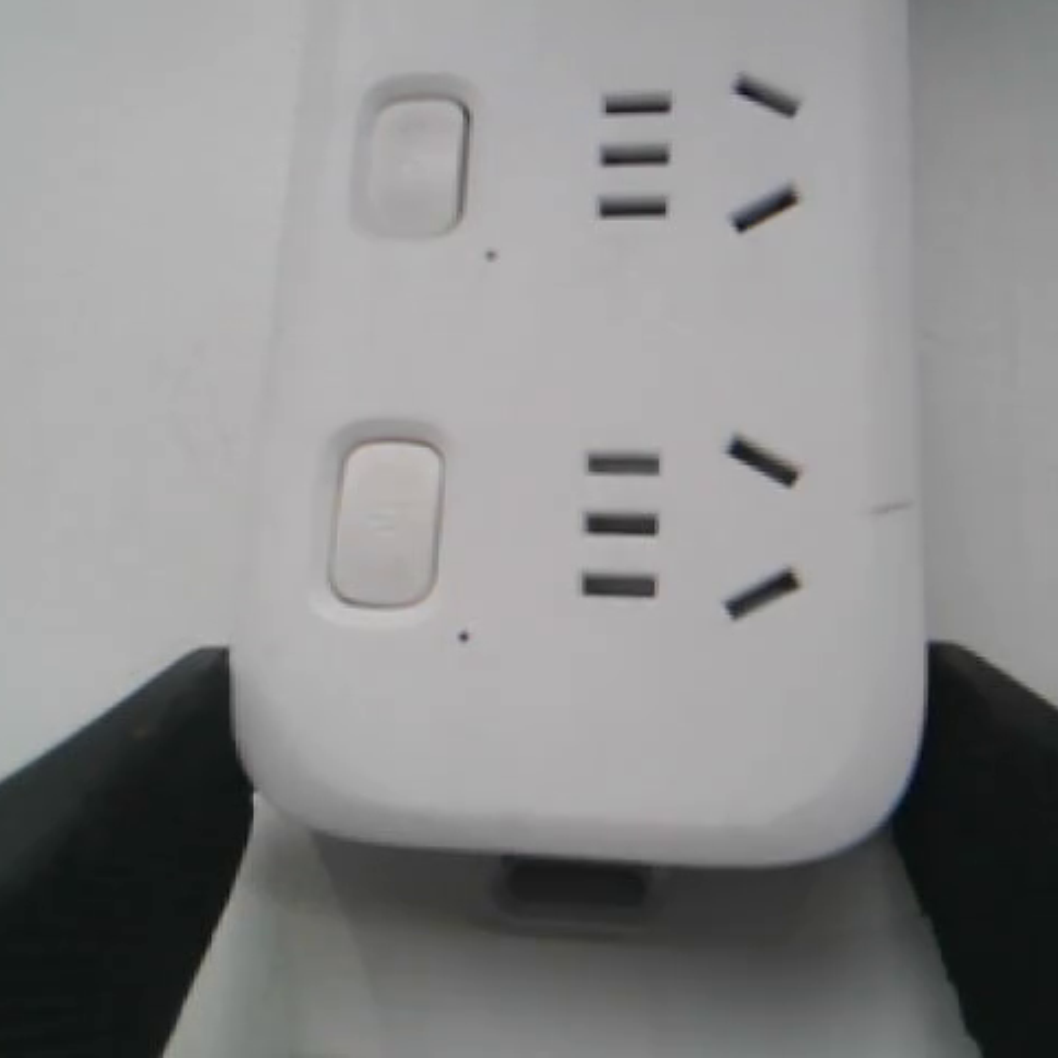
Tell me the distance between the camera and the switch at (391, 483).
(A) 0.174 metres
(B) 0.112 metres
B
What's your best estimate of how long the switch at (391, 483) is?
0.017 metres
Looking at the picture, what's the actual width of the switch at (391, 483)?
0.011 metres
